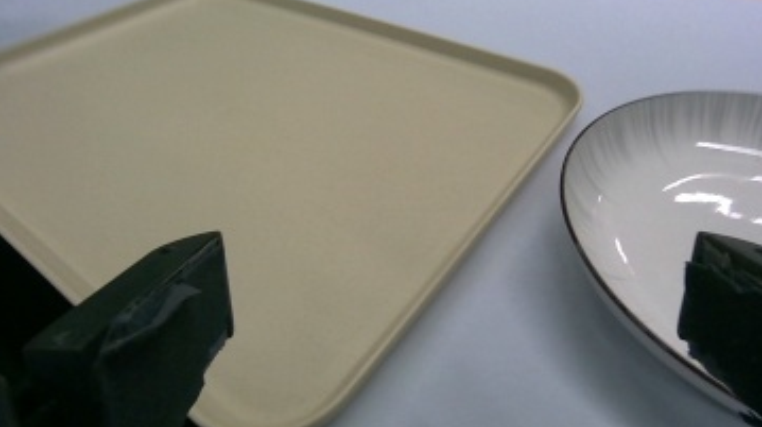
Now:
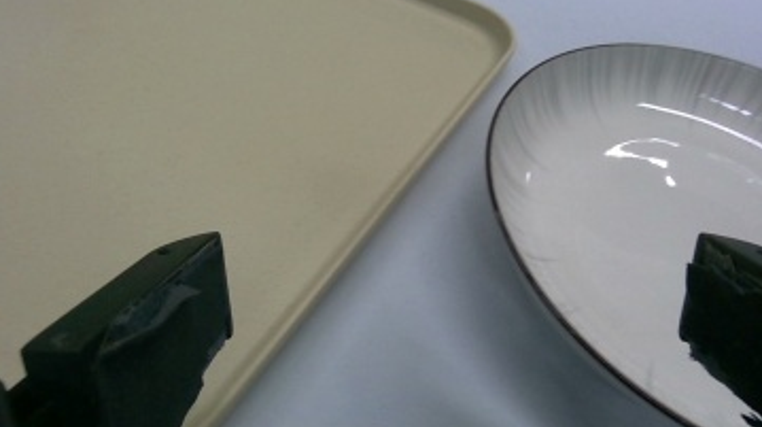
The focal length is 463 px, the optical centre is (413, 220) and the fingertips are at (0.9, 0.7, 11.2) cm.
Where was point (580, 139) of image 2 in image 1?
[648, 177]
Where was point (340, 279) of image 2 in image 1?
[438, 296]
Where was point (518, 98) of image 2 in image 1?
[587, 144]
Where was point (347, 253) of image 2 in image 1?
[444, 274]
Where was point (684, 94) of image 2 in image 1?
[749, 133]
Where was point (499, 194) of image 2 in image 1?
[574, 222]
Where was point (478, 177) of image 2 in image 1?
[555, 210]
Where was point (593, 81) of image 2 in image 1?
[656, 126]
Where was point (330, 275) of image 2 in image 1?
[430, 291]
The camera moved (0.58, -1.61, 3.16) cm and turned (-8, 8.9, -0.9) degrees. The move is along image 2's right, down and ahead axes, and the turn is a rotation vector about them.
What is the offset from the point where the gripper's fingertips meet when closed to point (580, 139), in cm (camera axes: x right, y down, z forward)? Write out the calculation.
Same point in image 1: (648, 177)
Lens distortion: small
With the camera's turn undone = (648, 177) rotated by (8, -8.9, 0.9) degrees = (568, 118)
Parallax in y = 118 - 139 = -21 px
Pixels from centre = 118 - 220 = -102 px
Depth = (focal length * move down - pixels from centre * move ahead) / parallax = (463 * (-1.61) - (-102) * 3.16) / (-21) = (-745.43 - (-322.32)) / (-21) = -423.11 / (-21) = 20.1 cm
Right of the camera = (x - centre x) * depth / focal length = (580 - 413) * 20.1 / 463 = 7.2 cm
Down from the camera = (y - centre y) * depth / focal length = (139 - 220) * 20.1 / 463 = -3.5 cm
From the fingertips = (right, down, depth) - fingertips = (7.2, -3.5, 20.1) - (0.9, 0.7, 11.2) = (6.3, -4.2, 8.9) cm
Between the fingers? no
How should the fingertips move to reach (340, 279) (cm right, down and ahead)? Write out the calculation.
Same point in image 1: (438, 296)
Lens distortion: small
With the camera's turn undone = (438, 296) rotated by (8, -8.9, 0.9) degrees = (365, 231)
Parallax in y = 231 - 279 = -48 px
Pixels from centre = 231 - 220 = 11 px
Depth = (focal length * move down - pixels from centre * move ahead) / parallax = (463 * (-1.61) - 11 * 3.16) / (-48) = (-745.43 - 34.76) / (-48) = -780.19 / (-48) = 16.3 cm
Right of the camera = (x - centre x) * depth / focal length = (340 - 413) * 16.3 / 463 = -2.6 cm
Down from the camera = (y - centre y) * depth / focal length = (279 - 220) * 16.3 / 463 = 2.1 cm
From the fingertips = (right, down, depth) - fingertips = (-2.6, 2.1, 16.3) - (0.9, 0.7, 11.2) = (-3.5, 1.4, 5.1) cm
Between the fingers? no
